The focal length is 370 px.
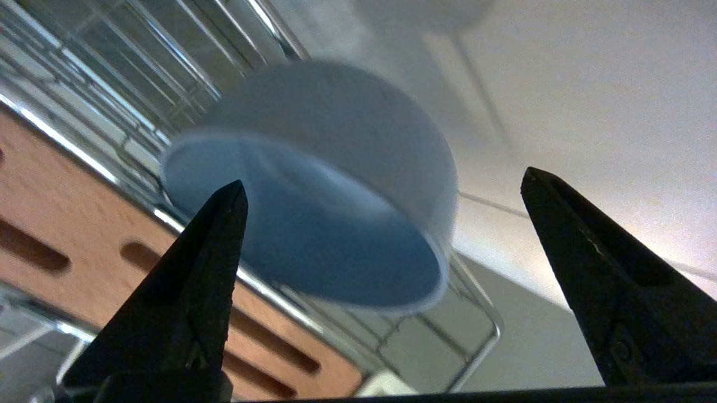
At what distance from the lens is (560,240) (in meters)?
0.10

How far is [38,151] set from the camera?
0.12 metres

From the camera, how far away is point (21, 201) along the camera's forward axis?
0.12m

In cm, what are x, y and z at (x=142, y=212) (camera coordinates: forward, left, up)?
(13.6, 8.0, -0.2)

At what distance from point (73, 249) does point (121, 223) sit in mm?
17

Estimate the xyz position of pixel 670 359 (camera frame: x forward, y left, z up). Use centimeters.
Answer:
(6.3, -5.4, -2.7)

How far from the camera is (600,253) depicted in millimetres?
81

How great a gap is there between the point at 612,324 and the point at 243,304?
139mm

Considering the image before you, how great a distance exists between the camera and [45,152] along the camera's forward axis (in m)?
0.12

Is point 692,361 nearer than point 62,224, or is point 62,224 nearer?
point 692,361

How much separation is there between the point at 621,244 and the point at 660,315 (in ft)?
0.07

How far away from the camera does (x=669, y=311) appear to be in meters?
0.07

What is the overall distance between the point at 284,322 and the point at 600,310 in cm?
13.3

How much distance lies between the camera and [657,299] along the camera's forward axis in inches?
2.72

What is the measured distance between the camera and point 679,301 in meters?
0.07

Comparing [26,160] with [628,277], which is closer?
[628,277]

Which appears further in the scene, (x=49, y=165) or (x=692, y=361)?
(x=49, y=165)
